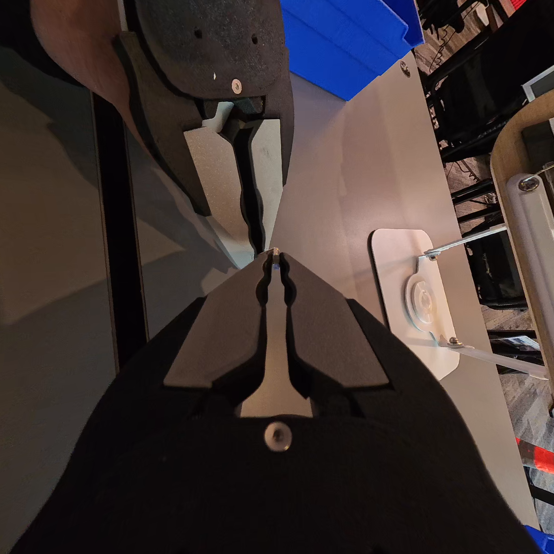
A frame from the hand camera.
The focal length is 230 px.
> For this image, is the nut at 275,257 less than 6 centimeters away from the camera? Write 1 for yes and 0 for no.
0
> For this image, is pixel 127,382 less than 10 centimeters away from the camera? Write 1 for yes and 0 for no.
1
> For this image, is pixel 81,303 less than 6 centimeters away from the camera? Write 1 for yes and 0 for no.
0
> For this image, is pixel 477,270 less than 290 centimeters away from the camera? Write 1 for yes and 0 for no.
1
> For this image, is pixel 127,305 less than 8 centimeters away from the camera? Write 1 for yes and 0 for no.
0
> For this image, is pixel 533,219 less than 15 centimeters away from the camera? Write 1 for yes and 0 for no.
0
